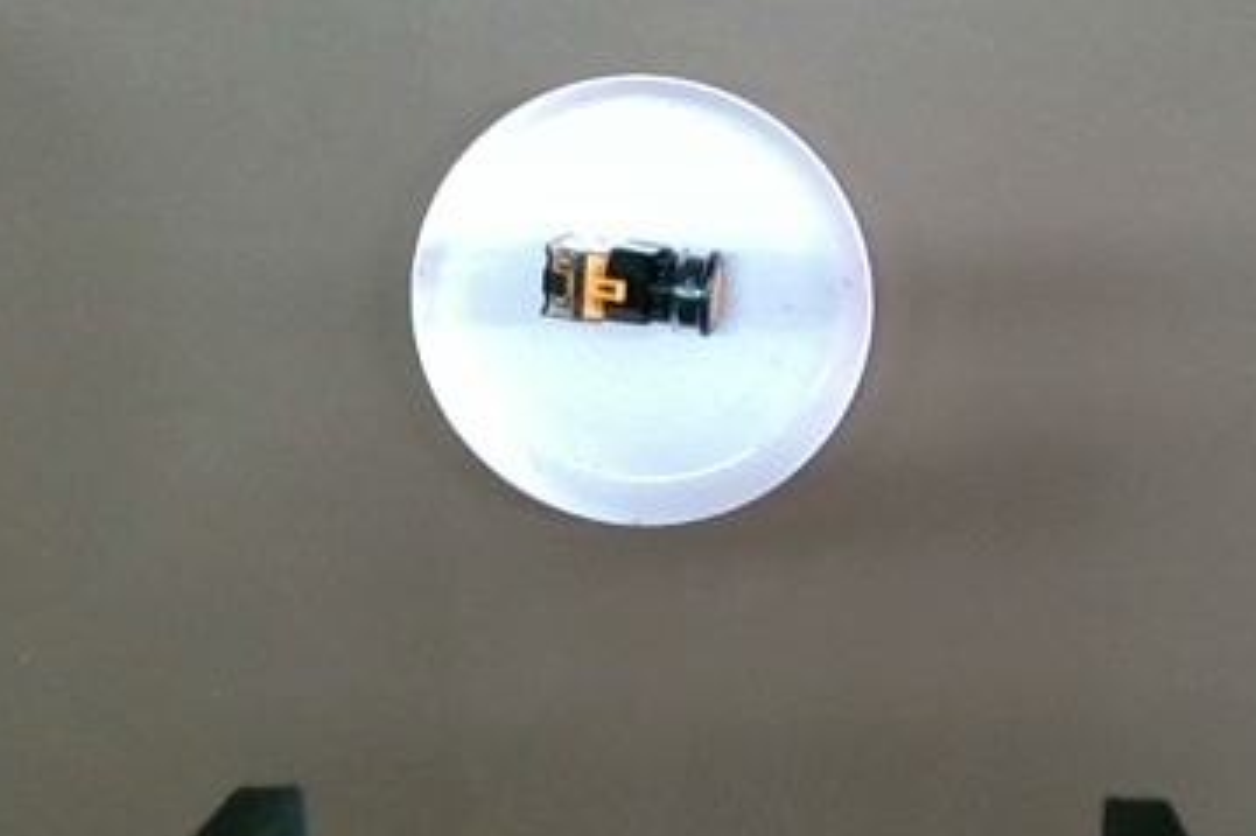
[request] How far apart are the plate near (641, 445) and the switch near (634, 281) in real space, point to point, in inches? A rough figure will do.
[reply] ~3 inches
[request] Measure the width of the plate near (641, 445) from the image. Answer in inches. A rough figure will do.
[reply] ~7 inches
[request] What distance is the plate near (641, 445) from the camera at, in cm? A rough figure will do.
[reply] ~57 centimetres
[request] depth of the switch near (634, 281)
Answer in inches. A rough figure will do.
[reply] ~21 inches
